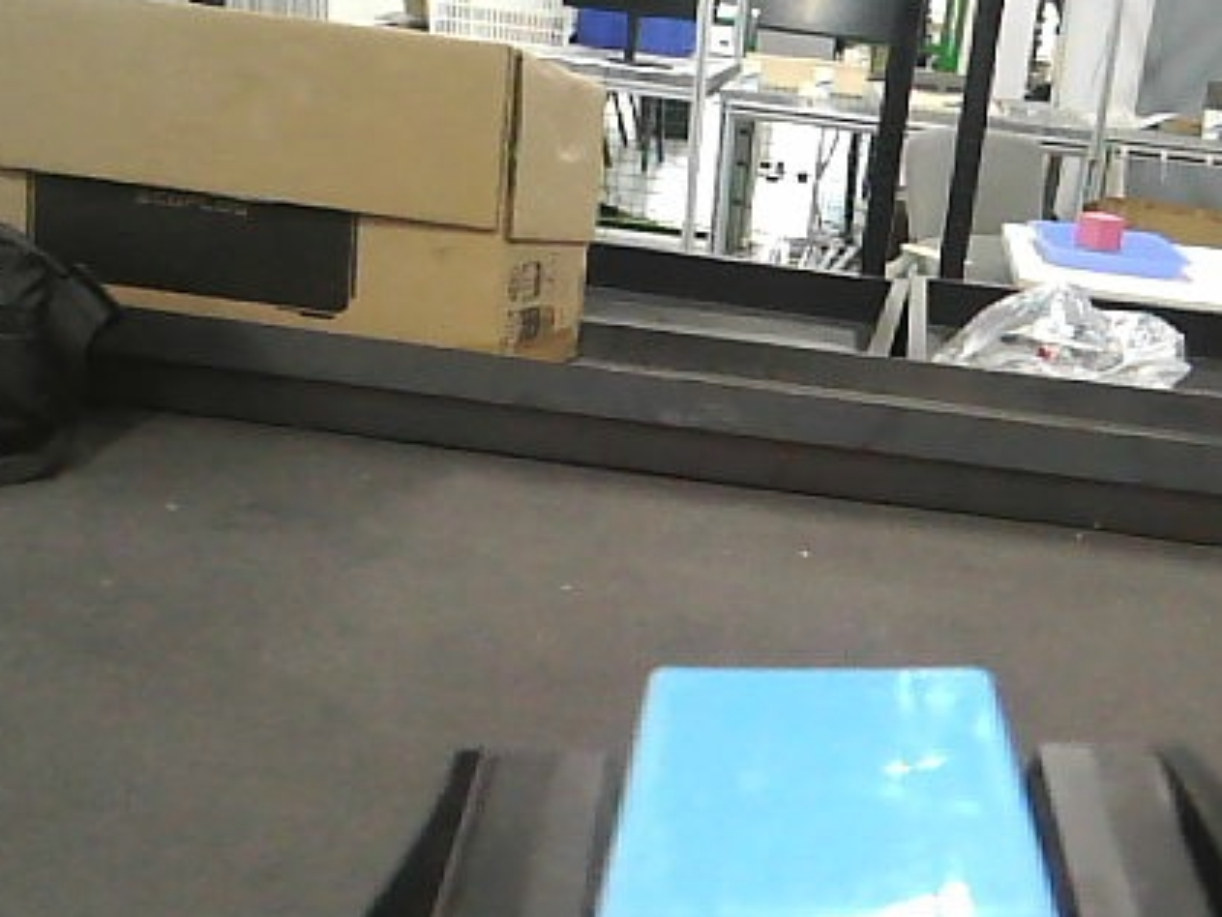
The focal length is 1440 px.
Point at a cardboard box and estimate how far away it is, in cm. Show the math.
Position in the image: (239, 163)
Edge pixels: (215, 313), (252, 17)
Span in pixels = √((252 - 215)² + (313 - 17)²) = 298 px
Actual span ≈ 21.2 cm
Distance from the camera = focal length · actual span / span in pixels = 1440 · 21.2 / 298 = 102.4 cm
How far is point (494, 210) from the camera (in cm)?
102.2
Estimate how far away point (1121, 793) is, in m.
0.10
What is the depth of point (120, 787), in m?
0.62
